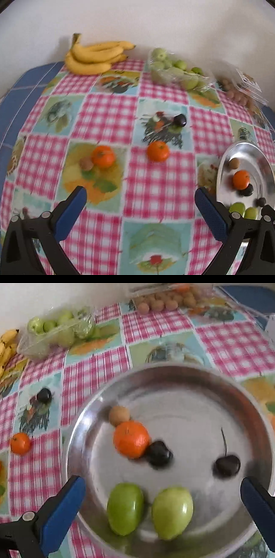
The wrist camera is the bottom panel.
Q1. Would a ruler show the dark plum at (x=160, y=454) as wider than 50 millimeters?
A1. No.

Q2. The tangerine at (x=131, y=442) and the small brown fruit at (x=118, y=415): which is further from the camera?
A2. The small brown fruit.

